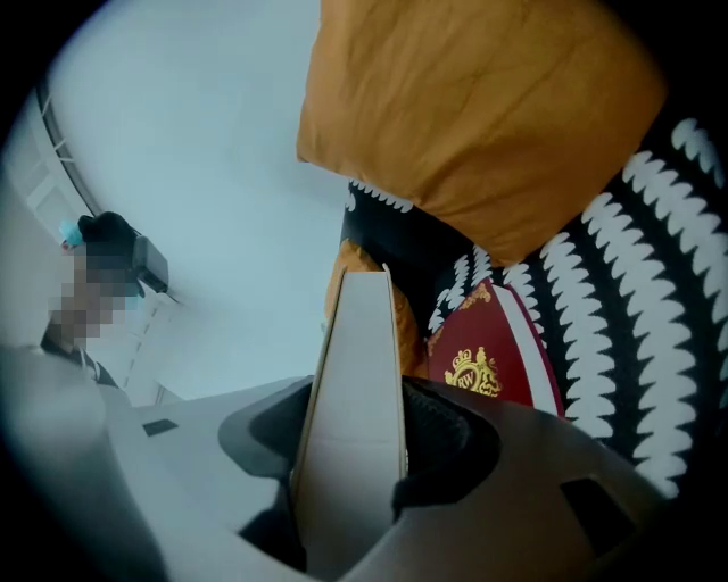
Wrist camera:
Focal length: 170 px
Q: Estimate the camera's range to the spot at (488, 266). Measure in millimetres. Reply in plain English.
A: Measured from the camera, the spot at (488, 266) is 214mm away.
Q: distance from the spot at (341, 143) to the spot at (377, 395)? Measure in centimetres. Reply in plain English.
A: The spot at (341, 143) and the spot at (377, 395) are 20.5cm apart.
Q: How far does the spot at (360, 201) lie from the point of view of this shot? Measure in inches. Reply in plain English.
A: From where the picture was taken, the spot at (360, 201) is about 12.5in away.
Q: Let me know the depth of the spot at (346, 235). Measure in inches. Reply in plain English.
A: The spot at (346, 235) has a depth from the camera of 15.3in.
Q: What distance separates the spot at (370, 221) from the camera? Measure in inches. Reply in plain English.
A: The estimated depth of the spot at (370, 221) from the camera is 13.0in.
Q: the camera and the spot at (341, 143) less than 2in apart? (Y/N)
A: N.
